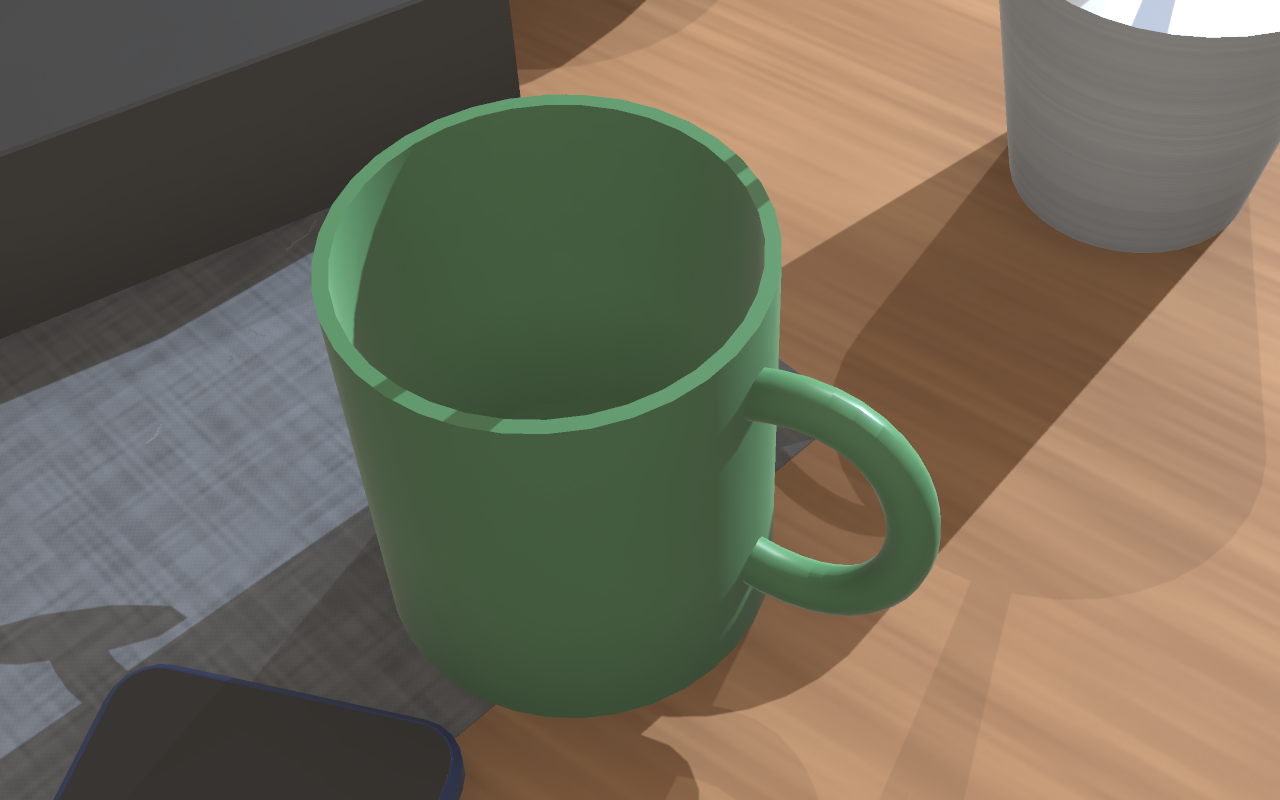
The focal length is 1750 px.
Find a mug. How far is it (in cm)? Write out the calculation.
Pixel: (572, 318)
Edge pixels: (486, 104), (713, 668)
Span in the image = sqrt((713 - 486)^2 + (668 - 104)^2) = 608 px
Actual span ≈ 12.3 cm
Depth = focal length * actual span / span in the image = 1750 * 12.3 / 608 = 35.4 cm
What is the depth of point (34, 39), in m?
0.420
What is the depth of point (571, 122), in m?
0.340
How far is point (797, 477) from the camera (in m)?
0.395
